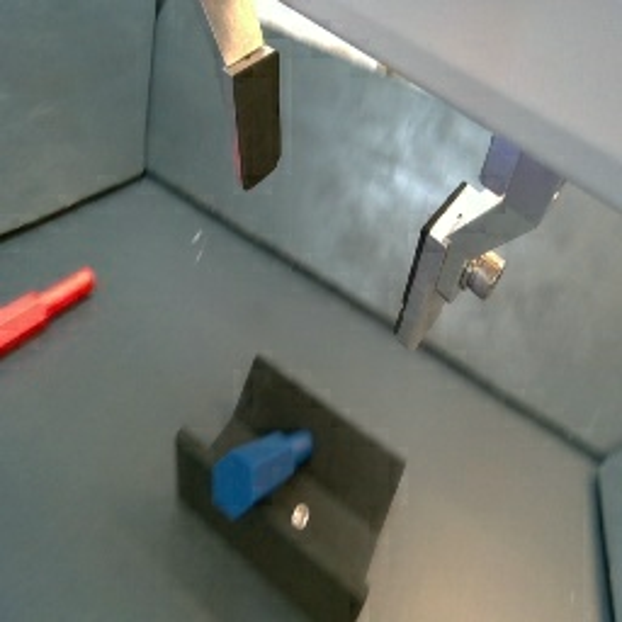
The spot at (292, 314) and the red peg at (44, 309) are 21 centimeters apart.
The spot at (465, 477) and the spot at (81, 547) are 27 centimeters apart.
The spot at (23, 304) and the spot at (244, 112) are 25 centimeters apart.
